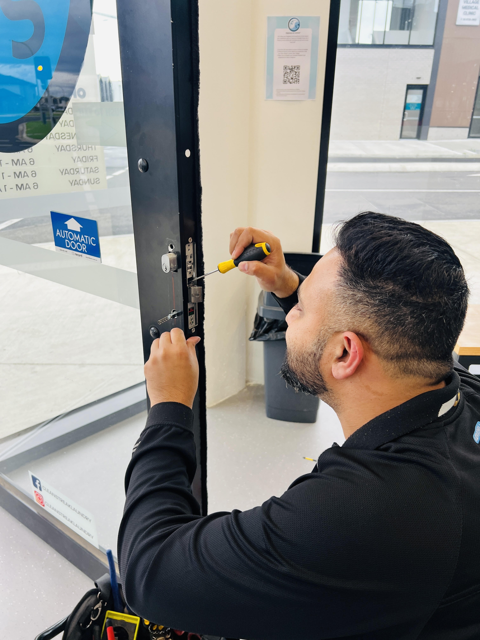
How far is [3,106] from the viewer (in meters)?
1.17

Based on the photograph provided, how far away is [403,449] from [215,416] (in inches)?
76.4

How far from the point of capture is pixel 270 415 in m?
2.56

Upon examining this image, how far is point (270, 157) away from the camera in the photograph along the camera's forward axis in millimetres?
2369

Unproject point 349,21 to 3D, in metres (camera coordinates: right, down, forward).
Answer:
(0.56, -1.53, 2.36)

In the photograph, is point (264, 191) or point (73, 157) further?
point (264, 191)

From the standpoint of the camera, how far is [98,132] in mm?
1026

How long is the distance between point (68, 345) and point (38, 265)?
0.25 metres

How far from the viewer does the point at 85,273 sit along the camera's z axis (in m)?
1.21

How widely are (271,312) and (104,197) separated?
4.44 feet

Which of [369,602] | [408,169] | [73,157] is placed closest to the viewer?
[369,602]

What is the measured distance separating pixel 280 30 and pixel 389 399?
203 cm

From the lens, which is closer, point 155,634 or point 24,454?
point 155,634

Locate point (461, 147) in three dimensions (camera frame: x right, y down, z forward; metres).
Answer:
(1.23, -0.96, 2.56)

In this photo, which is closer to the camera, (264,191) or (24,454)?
(24,454)

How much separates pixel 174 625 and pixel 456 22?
2.73 metres

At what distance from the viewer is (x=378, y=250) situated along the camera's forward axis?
74cm

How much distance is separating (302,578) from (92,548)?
3.87 ft

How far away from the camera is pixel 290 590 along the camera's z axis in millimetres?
649

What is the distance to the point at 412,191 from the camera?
2.80m

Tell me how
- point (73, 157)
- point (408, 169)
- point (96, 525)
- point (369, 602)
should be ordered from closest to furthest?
point (369, 602), point (73, 157), point (96, 525), point (408, 169)

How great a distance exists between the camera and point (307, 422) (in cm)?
254

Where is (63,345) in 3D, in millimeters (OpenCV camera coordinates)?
(-544, 79, 1416)
